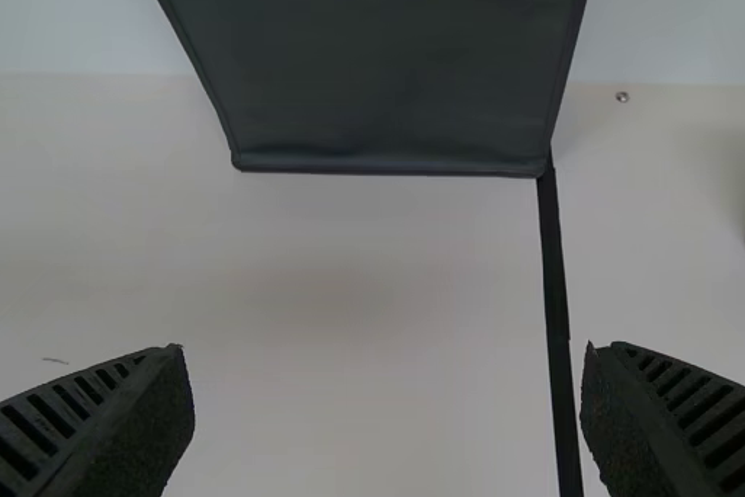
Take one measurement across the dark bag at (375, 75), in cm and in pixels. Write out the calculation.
Real span ≈ 28.6 cm
Edge pixels: (199, 75), (567, 75)
Apparent span = 567 − 199 = 368 px
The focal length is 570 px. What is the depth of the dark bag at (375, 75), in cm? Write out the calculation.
Distance = focal length × real span / apparent span = 570 × 28.6 / 368 = 44.3 cm
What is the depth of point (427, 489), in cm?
41.5
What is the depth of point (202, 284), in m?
0.480
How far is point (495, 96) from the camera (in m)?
0.456
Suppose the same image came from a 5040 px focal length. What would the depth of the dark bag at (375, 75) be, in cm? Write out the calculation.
Distance = focal length × real span / apparent span = 5040 × 28.6 / 368 = 391.7 cm
